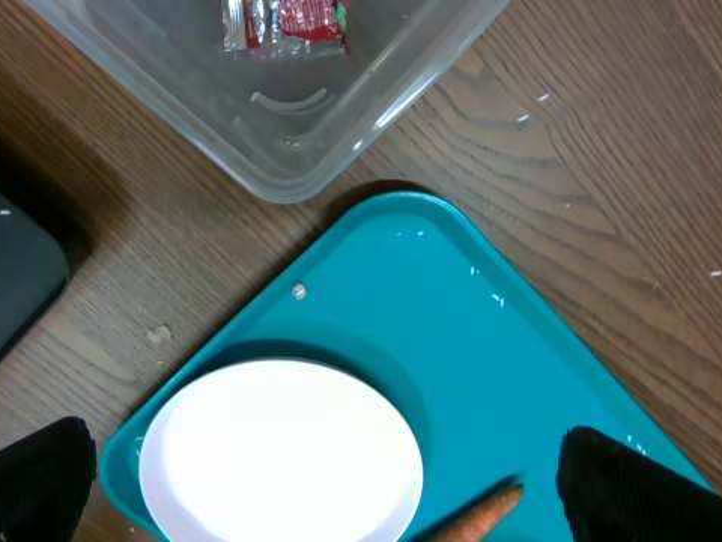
(1) I'd like the distance from the camera to the point at 417,60. Give it in metres. Just the number.
Solution: 0.260
(2) Give the depth of the point at 618,130 relative to the camera. Give it in metres. Just the number.
Solution: 0.285
(3) Report the depth value at the point at 561,243. Give it in metres. Just the number.
Solution: 0.305
(4) Guess how far the point at 525,193 is from the lens. Give it in metres. Just the number.
Solution: 0.292
(5) Distance from camera to the point at 173,173: does it exceed 0.15 m?
Solution: yep
(6) Depth of the point at 704,509 from the viewer? Give it in metres. Just the number.
Solution: 0.065
